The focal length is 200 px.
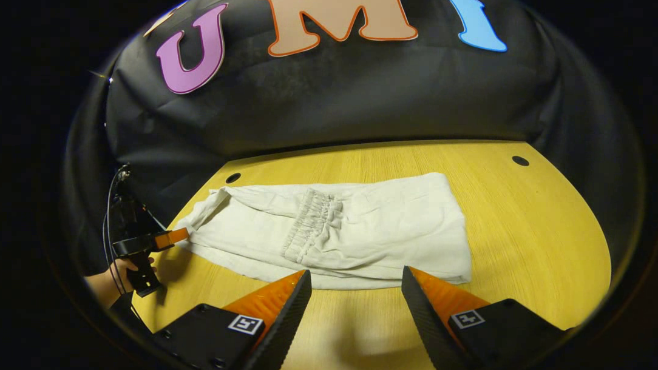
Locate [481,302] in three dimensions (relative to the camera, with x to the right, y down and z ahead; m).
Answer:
(0.081, 0.073, 0.062)

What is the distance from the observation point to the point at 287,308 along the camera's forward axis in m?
0.084

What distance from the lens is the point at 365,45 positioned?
11.52 inches

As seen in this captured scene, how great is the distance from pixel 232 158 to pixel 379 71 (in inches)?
19.60

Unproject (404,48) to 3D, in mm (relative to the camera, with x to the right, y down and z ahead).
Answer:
(141, -323, 284)

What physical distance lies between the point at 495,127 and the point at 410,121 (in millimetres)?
255

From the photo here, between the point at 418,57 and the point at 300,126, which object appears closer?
the point at 418,57

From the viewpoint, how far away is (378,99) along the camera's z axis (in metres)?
0.388

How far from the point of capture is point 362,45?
29.3cm

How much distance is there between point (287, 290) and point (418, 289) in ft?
0.275

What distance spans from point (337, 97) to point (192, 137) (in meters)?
0.451

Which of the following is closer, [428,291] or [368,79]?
[428,291]

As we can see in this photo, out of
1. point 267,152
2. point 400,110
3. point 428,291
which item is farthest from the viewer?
point 267,152

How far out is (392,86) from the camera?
35.9 centimetres

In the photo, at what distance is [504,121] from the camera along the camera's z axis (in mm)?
335

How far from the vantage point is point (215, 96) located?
397mm

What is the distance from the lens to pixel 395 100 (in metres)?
0.385

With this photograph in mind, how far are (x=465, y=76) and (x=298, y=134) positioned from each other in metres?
0.447

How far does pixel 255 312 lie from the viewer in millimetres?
77

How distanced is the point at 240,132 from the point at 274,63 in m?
0.237

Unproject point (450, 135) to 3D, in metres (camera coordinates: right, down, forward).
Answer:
(0.309, -0.150, 0.416)

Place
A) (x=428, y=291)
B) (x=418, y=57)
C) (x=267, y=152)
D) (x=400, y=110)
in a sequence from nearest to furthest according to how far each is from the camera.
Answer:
(x=428, y=291), (x=418, y=57), (x=400, y=110), (x=267, y=152)
